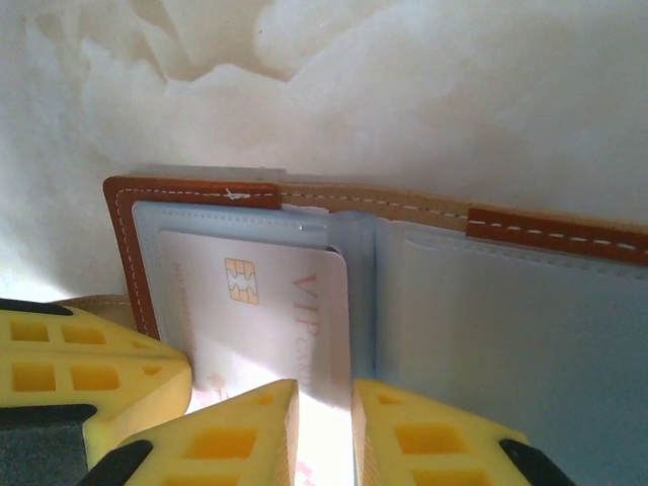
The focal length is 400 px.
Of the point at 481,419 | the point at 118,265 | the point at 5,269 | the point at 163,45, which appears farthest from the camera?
the point at 5,269

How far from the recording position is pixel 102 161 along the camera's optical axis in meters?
0.118

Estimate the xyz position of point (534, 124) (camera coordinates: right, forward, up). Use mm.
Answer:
(37, 70, 22)

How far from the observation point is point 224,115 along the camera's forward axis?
9.5cm

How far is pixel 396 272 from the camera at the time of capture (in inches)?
3.13

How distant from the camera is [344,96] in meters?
0.082

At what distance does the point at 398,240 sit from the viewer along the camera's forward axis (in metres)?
0.078

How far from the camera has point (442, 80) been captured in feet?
0.240

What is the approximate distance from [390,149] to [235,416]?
0.196 feet

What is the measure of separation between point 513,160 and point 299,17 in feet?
0.166

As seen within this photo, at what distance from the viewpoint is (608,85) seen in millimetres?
64

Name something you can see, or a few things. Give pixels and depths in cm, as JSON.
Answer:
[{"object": "pale rectangular plastic credit card", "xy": [273, 304], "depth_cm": 9.1}]

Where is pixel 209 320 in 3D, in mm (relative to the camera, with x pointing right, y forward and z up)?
(-30, 105, -19)

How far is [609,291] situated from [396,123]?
0.049m

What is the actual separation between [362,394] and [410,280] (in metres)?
0.025

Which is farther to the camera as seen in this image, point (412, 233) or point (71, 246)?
point (71, 246)

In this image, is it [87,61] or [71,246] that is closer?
[87,61]

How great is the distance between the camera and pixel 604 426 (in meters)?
0.073
